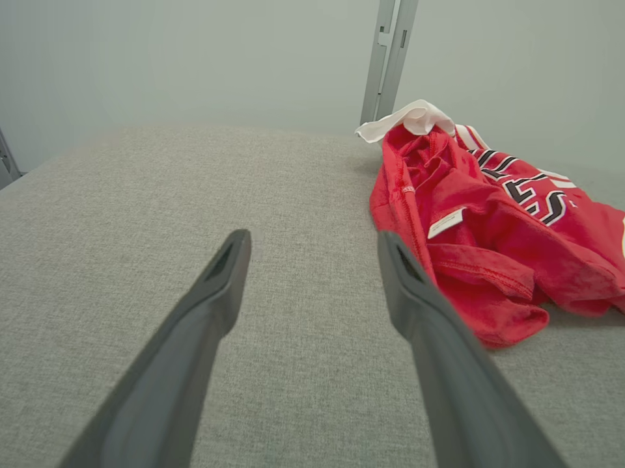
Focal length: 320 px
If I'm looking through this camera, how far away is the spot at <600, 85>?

about 73.1 centimetres

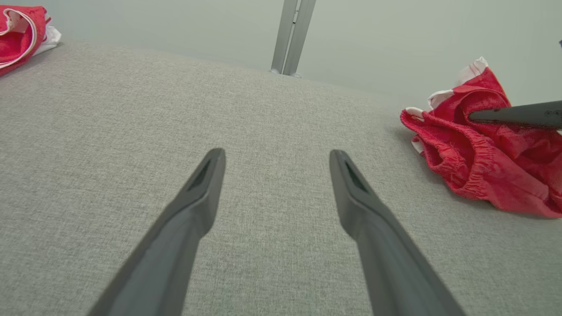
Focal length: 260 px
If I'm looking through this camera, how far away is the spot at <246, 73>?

about 39.2 centimetres

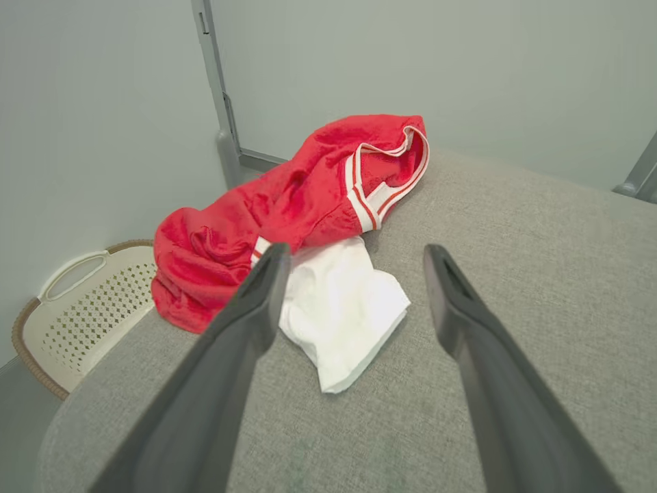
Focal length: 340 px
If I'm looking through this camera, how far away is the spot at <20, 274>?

about 52.9 centimetres

